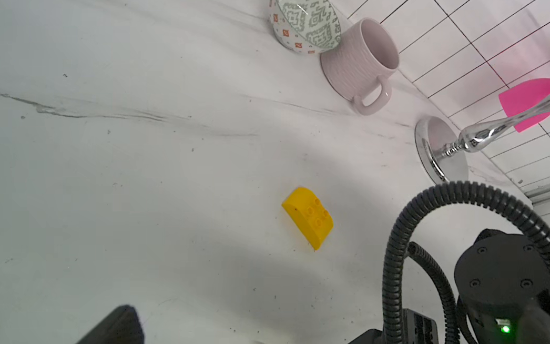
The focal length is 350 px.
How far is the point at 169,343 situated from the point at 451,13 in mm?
635

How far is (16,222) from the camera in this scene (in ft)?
0.915

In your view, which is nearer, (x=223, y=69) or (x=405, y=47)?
(x=223, y=69)

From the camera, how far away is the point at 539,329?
0.073m

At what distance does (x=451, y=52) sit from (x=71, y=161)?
65.1 centimetres

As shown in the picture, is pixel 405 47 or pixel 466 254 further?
pixel 405 47

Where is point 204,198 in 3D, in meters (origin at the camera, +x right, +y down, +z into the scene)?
(-0.064, 0.021, 0.360)

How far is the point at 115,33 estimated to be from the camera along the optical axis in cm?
35.9

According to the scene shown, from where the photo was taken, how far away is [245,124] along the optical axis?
1.361 feet

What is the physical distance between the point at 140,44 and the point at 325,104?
0.254 meters

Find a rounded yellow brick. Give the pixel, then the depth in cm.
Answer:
[307, 217], 40.0 cm

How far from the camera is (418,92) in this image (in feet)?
2.323

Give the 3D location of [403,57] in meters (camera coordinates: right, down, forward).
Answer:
(0.268, -0.223, 0.686)

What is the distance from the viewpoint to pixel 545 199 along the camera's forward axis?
871 mm

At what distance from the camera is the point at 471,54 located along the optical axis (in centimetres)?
64.1

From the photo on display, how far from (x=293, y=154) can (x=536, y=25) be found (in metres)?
0.524

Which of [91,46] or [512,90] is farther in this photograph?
[512,90]

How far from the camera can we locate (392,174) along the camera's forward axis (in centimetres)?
55.5
